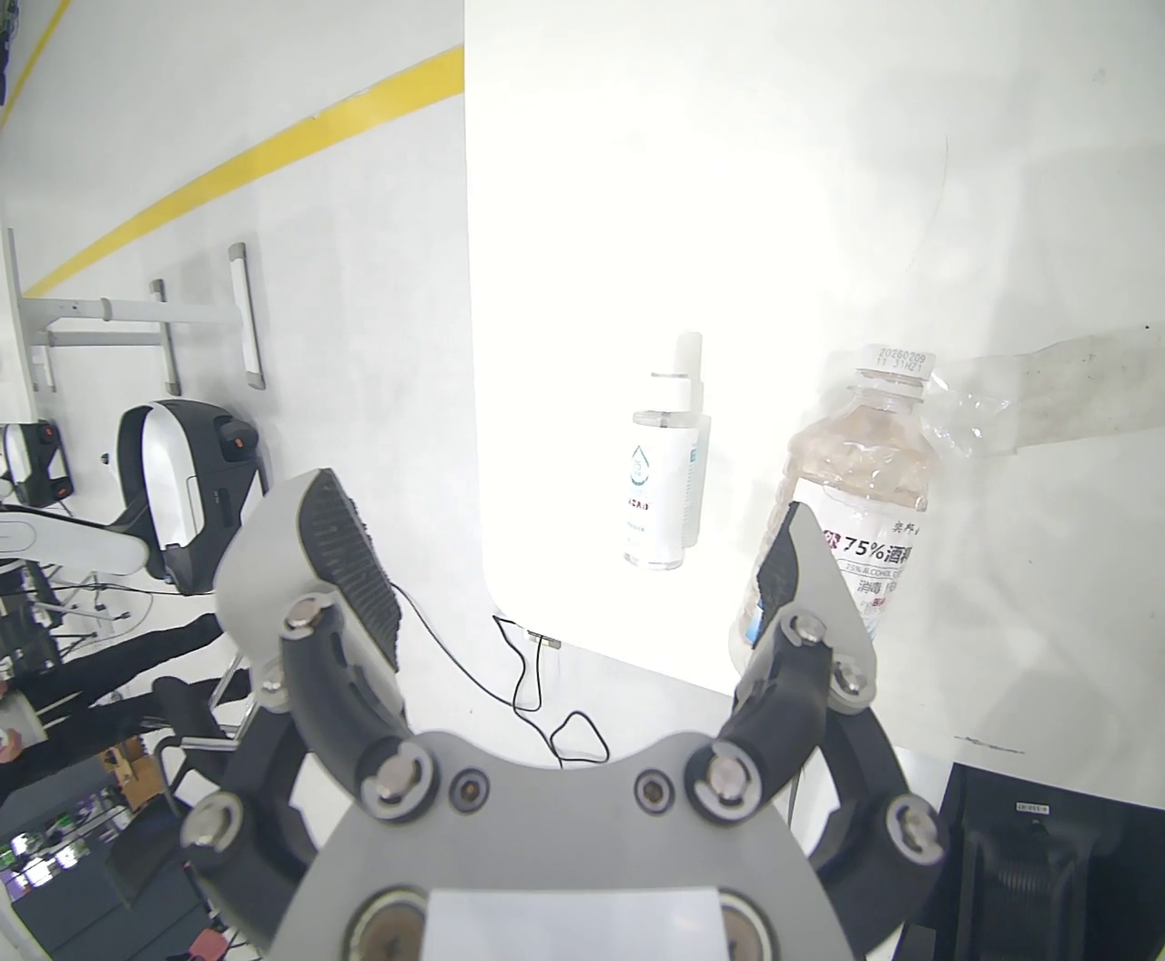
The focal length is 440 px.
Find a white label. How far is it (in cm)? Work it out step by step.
Position in the image: (661, 451)
Edge pixels: (656, 563), (664, 427)
Size in the image = sqrt((664 - 656)^2 + (563 - 427)^2) = 136 px
True size ≈ 8.1 cm
Distance = focal length * true size / size in the image = 440 * 8.1 / 136 = 26.2 cm
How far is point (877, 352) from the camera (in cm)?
18.9
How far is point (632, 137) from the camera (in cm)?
24.7
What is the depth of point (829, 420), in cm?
20.9
